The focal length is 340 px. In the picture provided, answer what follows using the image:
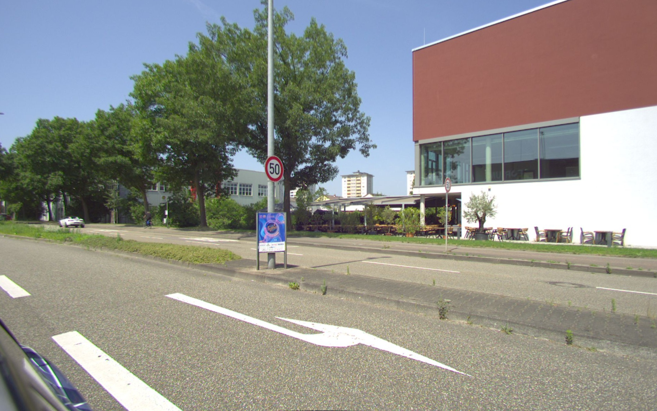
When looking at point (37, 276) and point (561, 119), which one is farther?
point (561, 119)

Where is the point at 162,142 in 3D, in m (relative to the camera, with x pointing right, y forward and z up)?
(-12.38, 26.21, 4.61)

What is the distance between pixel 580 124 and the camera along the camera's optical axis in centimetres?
1983

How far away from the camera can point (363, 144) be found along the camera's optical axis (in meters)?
22.8

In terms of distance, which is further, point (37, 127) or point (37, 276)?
point (37, 127)

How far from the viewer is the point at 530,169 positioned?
33.7 m

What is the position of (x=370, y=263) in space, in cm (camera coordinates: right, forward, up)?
(148, 1078, -181)

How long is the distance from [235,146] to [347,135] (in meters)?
12.5

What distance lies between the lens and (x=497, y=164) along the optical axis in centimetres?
3568

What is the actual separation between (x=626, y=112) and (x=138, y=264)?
24.4 m

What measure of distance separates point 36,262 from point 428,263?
40.0ft

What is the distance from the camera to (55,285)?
7019 millimetres

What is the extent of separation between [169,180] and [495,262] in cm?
3115

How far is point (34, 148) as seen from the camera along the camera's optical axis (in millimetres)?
48056

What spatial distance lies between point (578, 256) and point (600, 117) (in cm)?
1142

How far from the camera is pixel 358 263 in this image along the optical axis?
1087 cm

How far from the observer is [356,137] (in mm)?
22290

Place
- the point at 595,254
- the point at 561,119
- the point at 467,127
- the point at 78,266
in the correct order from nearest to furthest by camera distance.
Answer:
1. the point at 78,266
2. the point at 595,254
3. the point at 561,119
4. the point at 467,127

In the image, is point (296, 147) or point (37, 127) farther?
point (37, 127)

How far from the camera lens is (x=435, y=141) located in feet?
83.4

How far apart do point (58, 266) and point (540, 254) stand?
1603 cm

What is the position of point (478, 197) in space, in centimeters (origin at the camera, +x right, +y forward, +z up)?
(891, 1964, 40)

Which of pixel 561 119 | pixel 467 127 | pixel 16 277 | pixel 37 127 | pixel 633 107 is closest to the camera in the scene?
pixel 16 277
